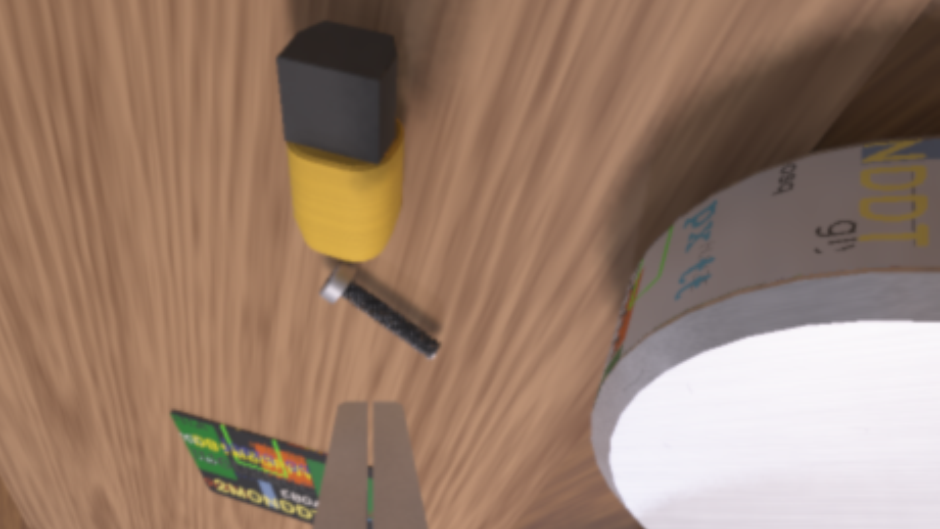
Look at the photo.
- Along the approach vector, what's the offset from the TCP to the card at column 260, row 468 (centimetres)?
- 11.8 cm.
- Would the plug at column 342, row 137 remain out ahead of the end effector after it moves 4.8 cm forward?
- No.
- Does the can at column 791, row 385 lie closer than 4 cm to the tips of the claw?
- No.
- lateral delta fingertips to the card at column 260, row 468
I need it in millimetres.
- Left by 38 mm.
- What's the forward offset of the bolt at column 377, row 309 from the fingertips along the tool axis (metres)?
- 0.055 m.
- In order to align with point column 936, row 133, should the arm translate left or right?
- Right.
